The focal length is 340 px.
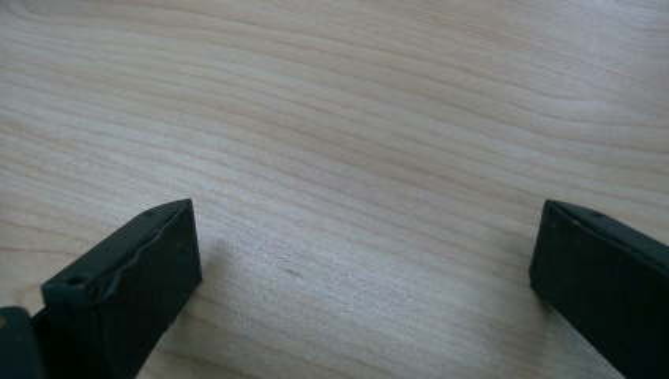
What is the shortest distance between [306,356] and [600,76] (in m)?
0.141

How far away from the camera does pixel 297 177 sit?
0.108 metres

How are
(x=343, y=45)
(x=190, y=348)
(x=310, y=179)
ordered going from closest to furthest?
(x=190, y=348)
(x=310, y=179)
(x=343, y=45)

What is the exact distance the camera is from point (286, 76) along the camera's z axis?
128 mm

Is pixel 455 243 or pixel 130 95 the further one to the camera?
pixel 130 95

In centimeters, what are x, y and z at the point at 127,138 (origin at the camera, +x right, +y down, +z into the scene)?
(-7.0, -1.7, 11.6)

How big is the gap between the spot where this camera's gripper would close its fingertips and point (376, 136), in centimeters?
2.5

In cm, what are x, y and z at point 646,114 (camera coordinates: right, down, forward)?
(10.9, -2.6, 11.9)

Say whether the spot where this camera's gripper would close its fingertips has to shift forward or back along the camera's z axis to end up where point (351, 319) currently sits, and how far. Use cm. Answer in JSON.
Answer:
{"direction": "back", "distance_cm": 2.3}

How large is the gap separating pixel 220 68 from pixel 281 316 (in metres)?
0.094

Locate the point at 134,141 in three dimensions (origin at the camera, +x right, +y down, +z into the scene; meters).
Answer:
(-0.067, -0.016, 0.115)

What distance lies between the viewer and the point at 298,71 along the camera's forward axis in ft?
0.422

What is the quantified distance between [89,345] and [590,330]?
0.299 feet

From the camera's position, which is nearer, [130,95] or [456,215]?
[456,215]

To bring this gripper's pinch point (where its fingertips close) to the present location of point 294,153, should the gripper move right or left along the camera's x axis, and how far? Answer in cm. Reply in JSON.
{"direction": "left", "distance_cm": 2.2}

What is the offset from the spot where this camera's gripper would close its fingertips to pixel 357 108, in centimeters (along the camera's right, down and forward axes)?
(-0.1, -3.5, 0.8)

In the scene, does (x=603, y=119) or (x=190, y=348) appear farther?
(x=603, y=119)

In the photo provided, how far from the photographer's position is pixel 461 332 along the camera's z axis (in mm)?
88

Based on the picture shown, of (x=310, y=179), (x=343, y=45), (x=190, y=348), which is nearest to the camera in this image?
(x=190, y=348)

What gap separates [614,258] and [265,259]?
79mm

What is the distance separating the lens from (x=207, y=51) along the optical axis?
134 millimetres

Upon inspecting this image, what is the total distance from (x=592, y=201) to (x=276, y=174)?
9.7 cm

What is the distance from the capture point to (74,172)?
0.110 meters

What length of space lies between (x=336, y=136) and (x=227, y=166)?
0.037 meters

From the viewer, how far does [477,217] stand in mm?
102

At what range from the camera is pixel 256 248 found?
9.8cm

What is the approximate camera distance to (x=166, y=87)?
0.413 feet
